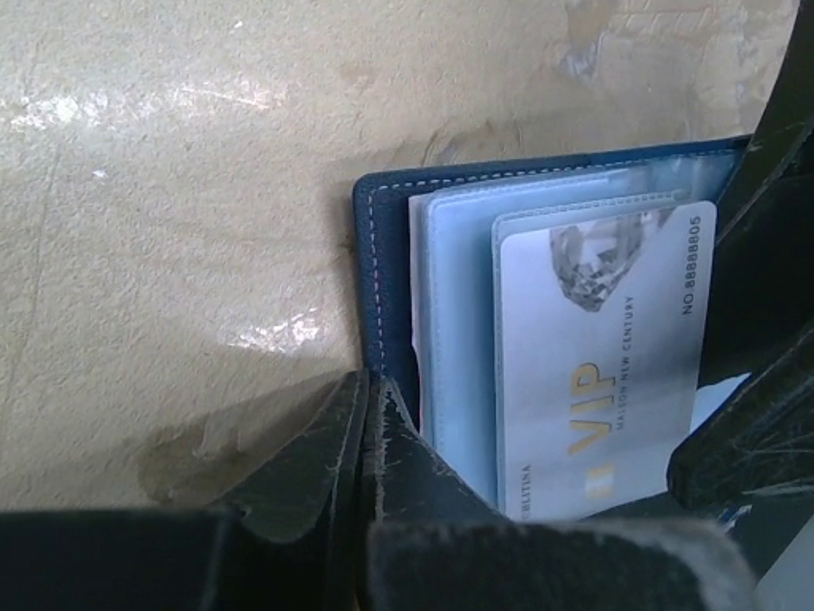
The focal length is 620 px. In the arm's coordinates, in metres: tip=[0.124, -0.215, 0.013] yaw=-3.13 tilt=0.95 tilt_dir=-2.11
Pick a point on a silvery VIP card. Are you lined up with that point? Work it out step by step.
Silvery VIP card: at (603, 304)
Spot straight below the gripper: (360, 386)
Error right in the image ≈ 0.038 m
Error up in the image ≈ 0.021 m
Image right, in the arm's axes = (cos(yaw), sin(yaw)) = (cos(-3.13), sin(-3.13)) = (-1.000, -0.012)
Image up, in the arm's axes = (-sin(yaw), cos(yaw)) = (0.012, -1.000)
Move = error right × image right + error up × image up = 0.038 × (-1.000, -0.012) + 0.021 × (0.012, -1.000) = (-0.038, -0.021) m
Goal = tip + move = (0.124, -0.215) + (-0.038, -0.021) = (0.086, -0.236) m
Distance to move = √((-0.038)² + (-0.021)²) = 0.043 m
Lined up (within 0.02 m)? 0.043 ≥ 0.02, so no
